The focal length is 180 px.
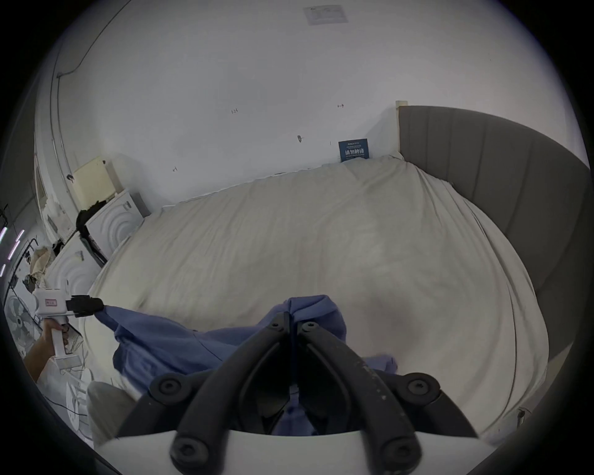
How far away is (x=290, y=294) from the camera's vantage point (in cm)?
34.1

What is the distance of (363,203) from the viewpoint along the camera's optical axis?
0.514 m

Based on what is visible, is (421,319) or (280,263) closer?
(421,319)

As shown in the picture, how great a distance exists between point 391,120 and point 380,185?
0.613 metres

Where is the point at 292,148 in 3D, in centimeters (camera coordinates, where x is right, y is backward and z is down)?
(-2.9, -98.8, -54.8)

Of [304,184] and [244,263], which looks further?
[304,184]

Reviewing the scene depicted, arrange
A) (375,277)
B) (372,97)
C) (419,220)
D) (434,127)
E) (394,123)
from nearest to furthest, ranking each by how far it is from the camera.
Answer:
(375,277) < (419,220) < (434,127) < (372,97) < (394,123)

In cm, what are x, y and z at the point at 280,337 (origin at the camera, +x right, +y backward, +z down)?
(-0.8, -7.7, 4.9)

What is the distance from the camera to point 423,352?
186 millimetres

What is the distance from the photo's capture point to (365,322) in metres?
0.260

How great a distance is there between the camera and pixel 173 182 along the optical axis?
46.29 inches

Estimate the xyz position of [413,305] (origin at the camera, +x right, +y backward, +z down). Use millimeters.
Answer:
(202, -249, 119)

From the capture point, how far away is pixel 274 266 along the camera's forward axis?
1.341 ft

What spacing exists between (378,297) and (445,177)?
1.717 feet

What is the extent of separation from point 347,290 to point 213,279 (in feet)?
1.098

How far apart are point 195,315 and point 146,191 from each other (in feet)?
5.342

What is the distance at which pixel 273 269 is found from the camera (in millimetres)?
403

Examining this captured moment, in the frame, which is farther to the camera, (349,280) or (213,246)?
(213,246)

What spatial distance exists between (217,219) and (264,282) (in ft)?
1.471

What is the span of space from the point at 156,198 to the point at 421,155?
1995 millimetres

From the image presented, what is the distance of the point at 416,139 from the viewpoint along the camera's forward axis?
598mm

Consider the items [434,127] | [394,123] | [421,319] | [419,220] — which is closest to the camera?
[421,319]

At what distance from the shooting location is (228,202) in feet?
2.709
